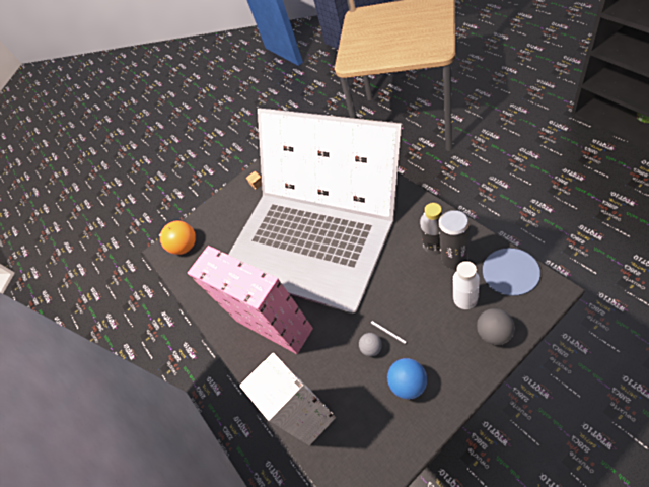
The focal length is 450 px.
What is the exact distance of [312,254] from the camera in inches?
38.65

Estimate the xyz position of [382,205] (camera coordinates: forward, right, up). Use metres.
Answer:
(0.972, 0.127, 0.083)

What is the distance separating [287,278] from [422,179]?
1.10m

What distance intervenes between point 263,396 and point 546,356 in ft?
3.58

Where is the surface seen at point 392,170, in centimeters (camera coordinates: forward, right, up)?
(92.9, 14.2, 15.1)

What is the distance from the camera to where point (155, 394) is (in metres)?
1.32

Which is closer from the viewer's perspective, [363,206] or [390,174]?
[390,174]

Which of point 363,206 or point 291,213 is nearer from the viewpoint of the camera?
point 363,206

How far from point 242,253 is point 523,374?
0.95 metres

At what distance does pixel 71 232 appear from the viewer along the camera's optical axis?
2.25 m

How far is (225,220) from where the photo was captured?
3.668 feet

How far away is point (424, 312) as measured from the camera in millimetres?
859

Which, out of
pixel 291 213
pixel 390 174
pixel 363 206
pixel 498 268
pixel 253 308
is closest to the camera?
pixel 253 308

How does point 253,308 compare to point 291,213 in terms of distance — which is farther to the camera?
point 291,213

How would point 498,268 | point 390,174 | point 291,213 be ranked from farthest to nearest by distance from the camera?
point 291,213
point 390,174
point 498,268

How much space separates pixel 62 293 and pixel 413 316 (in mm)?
1804

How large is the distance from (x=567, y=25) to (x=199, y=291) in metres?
2.20

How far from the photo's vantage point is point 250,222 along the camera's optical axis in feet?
3.54

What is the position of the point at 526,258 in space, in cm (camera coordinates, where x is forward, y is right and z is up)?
(86.4, 39.1, -2.8)

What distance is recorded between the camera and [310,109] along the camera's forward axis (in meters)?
2.31

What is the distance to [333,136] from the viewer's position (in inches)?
37.84

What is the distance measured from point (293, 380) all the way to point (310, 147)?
0.55m

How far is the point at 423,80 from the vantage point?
7.259 ft
